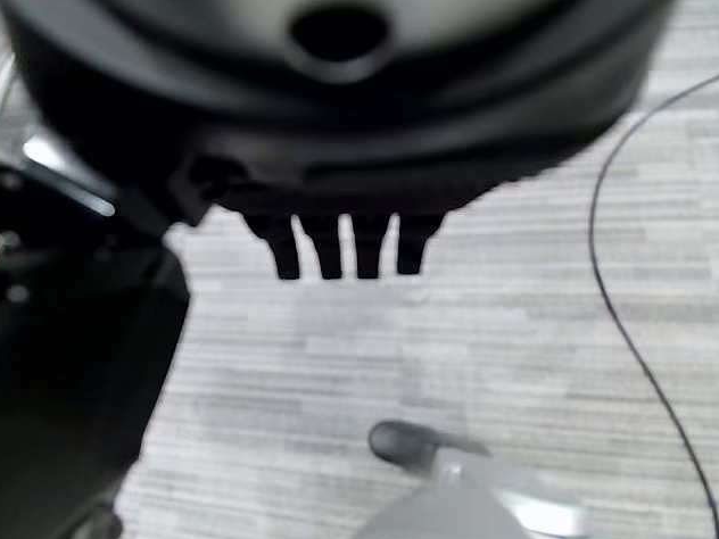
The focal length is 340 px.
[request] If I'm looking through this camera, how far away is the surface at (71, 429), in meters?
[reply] 0.068 m
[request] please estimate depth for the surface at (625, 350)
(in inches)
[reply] 21.6 in
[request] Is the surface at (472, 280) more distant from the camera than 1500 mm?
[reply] no
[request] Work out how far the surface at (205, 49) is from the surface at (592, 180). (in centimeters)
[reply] 73.0 cm
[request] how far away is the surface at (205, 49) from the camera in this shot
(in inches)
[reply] 1.7 in
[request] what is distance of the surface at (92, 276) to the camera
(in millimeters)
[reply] 67 mm
